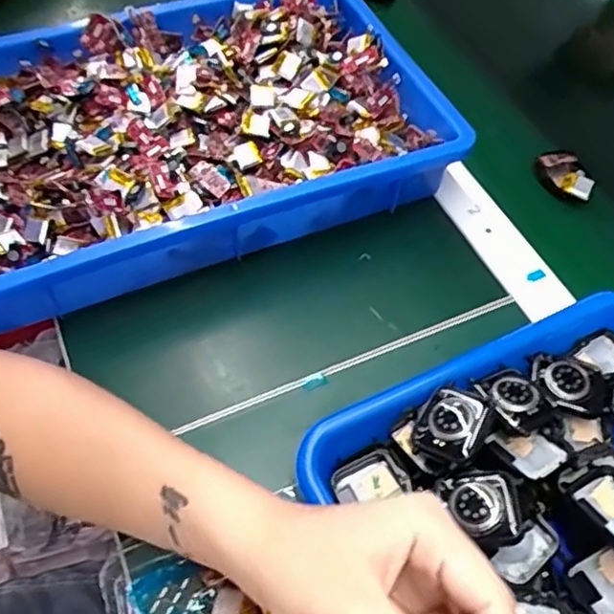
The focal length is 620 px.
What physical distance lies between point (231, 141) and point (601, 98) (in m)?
1.319

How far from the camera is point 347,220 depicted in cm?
45.7

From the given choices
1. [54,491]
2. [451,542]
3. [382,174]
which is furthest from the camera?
[382,174]

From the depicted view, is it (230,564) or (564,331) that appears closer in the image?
(230,564)

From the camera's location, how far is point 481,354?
0.359m

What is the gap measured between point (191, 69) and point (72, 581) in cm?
44.3

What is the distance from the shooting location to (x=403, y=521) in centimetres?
24.0

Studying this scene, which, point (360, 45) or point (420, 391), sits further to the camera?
point (360, 45)

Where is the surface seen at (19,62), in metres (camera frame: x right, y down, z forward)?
(-0.239, -0.204, 0.507)

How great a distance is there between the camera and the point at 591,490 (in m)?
0.316

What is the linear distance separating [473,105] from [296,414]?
133.6 centimetres

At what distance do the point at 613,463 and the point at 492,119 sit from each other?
4.501 ft

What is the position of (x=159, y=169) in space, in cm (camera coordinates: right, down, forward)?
(-10.3, -9.6, 42.7)

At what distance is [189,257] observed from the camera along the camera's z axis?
1.389 feet

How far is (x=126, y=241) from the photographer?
371 millimetres

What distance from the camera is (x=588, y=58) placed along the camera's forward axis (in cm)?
142.1

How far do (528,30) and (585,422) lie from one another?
1.303 m

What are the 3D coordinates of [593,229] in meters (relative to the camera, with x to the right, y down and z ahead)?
(0.738, -0.201, 1.589)

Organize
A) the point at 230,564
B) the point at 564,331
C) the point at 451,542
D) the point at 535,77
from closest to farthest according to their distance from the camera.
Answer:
1. the point at 451,542
2. the point at 230,564
3. the point at 564,331
4. the point at 535,77

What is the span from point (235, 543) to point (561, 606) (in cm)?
16.5

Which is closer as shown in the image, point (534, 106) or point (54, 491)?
point (54, 491)

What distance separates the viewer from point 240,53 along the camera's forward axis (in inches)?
20.26

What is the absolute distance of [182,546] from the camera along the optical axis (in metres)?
0.284
